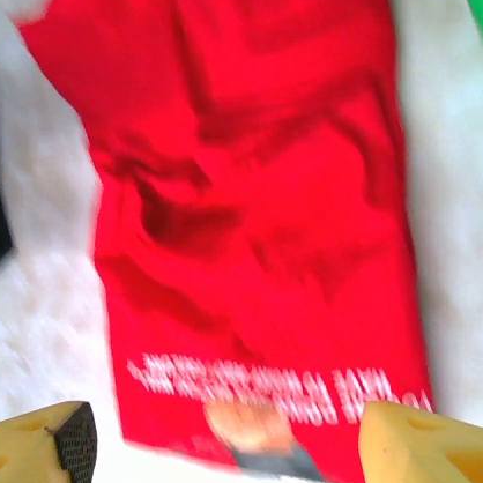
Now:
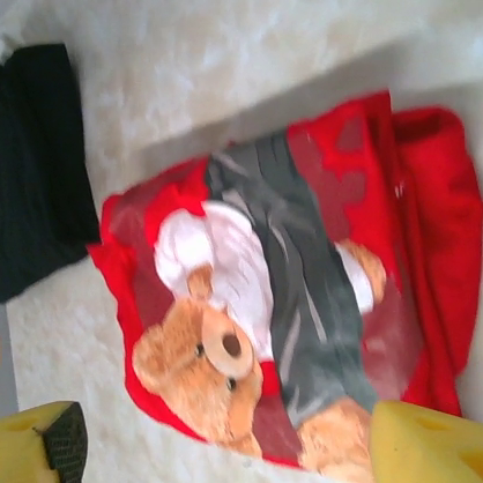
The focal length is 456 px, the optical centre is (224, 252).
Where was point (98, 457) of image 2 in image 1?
hidden
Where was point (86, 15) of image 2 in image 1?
[1, 42]
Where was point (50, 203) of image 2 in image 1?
out of view
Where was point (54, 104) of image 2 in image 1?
out of view
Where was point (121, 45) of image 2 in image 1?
[34, 70]
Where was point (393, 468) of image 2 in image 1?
on the gripper
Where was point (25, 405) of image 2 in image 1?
out of view
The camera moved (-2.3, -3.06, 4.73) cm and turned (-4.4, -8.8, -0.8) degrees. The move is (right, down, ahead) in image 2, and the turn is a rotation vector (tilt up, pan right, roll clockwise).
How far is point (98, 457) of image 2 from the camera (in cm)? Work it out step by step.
In image 1: hidden, so can't triangulate
Depth ≈ 51.8 cm
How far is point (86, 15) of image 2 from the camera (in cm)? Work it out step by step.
In image 1: (1, 42)
Lens distortion: small
Corrected for the turn = (1, 42) rotated by (4.4, 8.8, 0.8) degrees = (79, 10)
Parallax in x = 79 - 86 = -7 px, too small to triangulate
Depth ≈ 43.1 cm
